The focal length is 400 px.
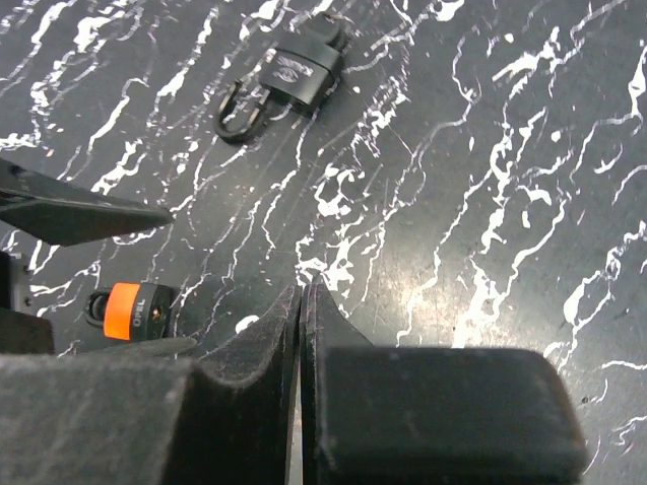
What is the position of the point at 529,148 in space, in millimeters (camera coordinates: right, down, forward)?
(151, -69, 291)

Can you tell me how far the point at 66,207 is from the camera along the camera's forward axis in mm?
211

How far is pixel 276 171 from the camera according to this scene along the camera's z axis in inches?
12.76

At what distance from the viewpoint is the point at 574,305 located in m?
0.262

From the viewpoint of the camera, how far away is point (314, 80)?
1.009 ft

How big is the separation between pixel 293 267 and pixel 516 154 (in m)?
0.185

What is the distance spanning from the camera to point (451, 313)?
27.5 centimetres

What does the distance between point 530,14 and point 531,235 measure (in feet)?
0.595

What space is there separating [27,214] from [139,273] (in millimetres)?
126

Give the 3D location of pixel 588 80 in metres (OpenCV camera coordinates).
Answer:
(0.197, -0.120, 0.294)

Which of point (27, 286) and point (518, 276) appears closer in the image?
point (27, 286)

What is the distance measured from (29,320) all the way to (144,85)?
0.800 ft

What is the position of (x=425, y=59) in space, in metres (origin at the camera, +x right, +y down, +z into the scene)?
(0.082, -0.149, 0.323)

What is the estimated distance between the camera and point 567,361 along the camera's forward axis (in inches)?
10.04

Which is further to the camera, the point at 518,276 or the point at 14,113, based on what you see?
the point at 14,113

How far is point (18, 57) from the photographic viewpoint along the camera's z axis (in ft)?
1.337

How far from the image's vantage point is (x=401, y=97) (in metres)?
0.319

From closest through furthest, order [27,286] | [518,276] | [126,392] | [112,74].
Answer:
1. [126,392]
2. [27,286]
3. [518,276]
4. [112,74]

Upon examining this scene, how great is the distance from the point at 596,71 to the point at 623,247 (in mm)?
134

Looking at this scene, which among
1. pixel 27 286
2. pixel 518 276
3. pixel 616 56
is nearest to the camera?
pixel 27 286

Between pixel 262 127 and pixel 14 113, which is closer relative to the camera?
pixel 262 127

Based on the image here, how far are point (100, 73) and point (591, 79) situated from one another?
426 millimetres

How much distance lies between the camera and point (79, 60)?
392 mm
